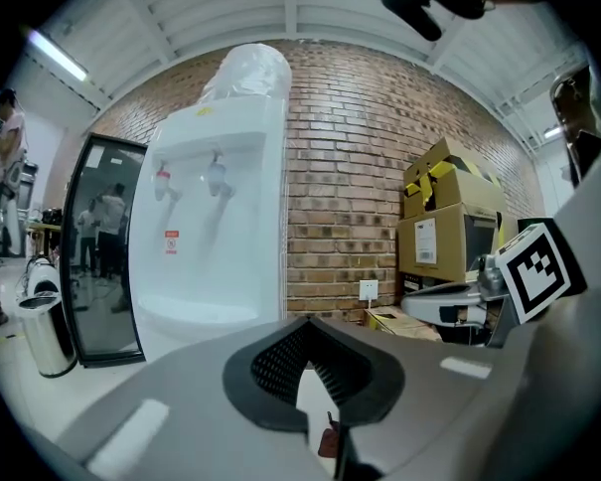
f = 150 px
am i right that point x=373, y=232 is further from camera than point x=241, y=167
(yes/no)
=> Yes
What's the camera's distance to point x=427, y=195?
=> Around 0.413 m.
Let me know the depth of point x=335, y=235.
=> Estimated at 0.616 m.
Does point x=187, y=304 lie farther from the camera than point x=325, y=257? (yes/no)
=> No
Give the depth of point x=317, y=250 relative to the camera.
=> It's roughly 0.613 m from the lens.
